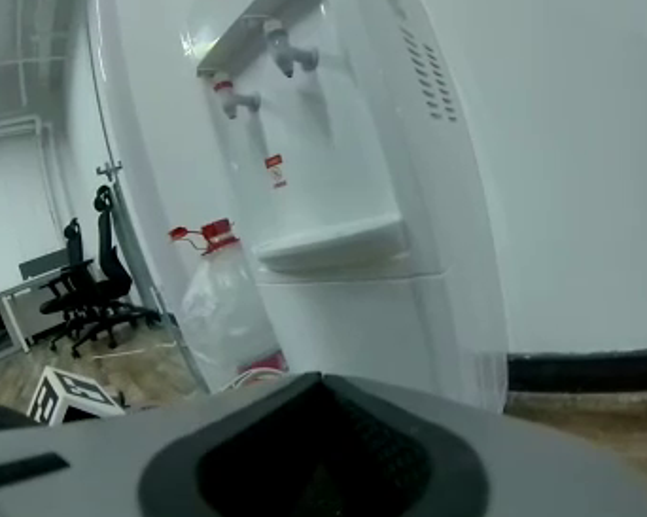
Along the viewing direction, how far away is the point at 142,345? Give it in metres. about 1.578 metres
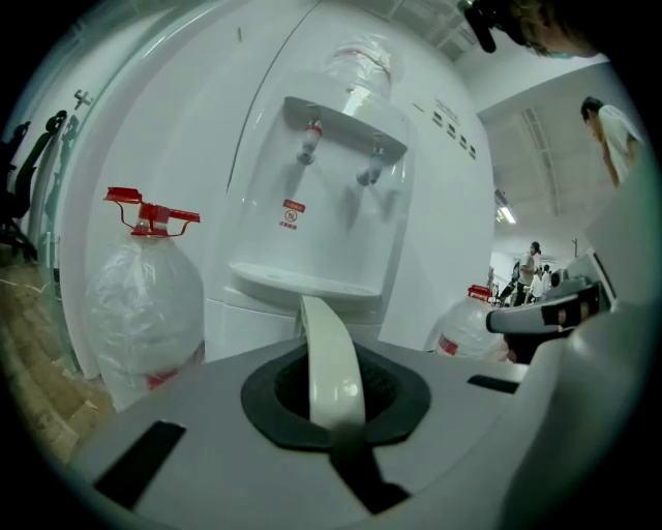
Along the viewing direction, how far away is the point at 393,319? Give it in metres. about 0.609 metres
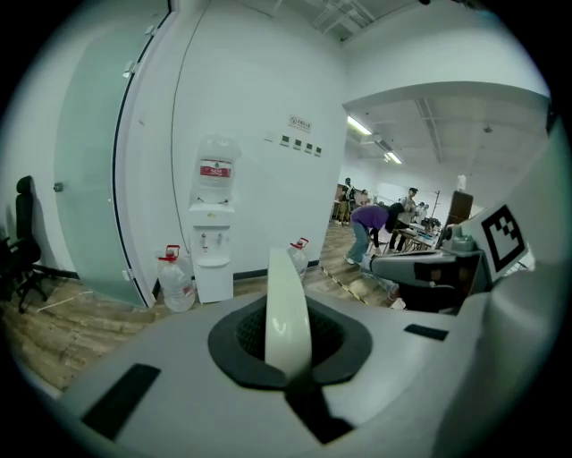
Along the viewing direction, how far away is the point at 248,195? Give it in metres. about 1.107 metres
